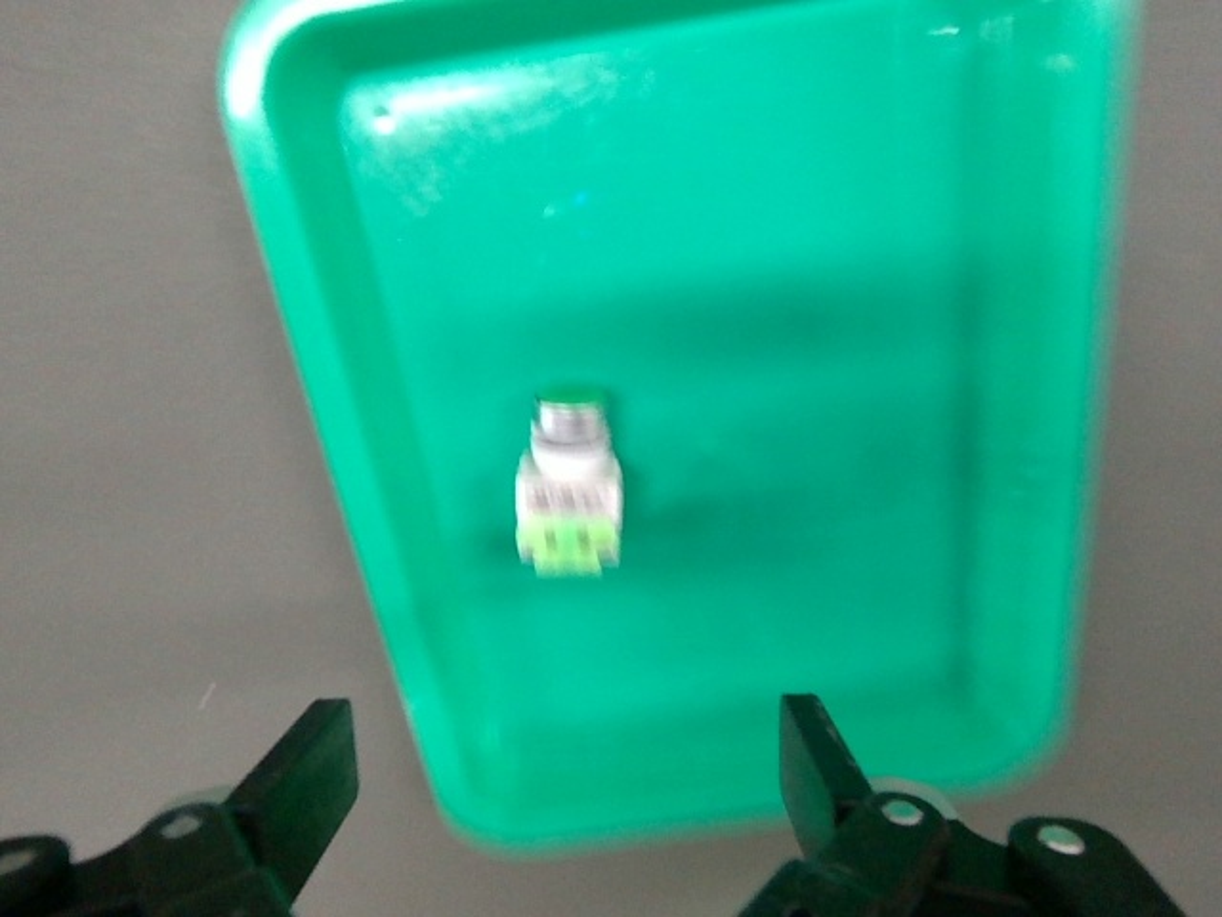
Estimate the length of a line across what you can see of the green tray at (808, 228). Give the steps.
Actual size: about 26.6 cm
Edge pixels: (317, 425), (1095, 425)
Size in pixels = 1095 - 317 = 778 px
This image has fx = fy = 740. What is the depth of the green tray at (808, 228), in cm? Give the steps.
Depth = focal length * actual size / size in pixels = 740 * 26.6 / 778 = 25.3 cm
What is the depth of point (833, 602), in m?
0.311
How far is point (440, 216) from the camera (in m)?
0.252
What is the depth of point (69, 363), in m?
0.266
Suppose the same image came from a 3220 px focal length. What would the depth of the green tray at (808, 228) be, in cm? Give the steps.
Depth = focal length * actual size / size in pixels = 3220 * 26.6 / 778 = 110.1 cm
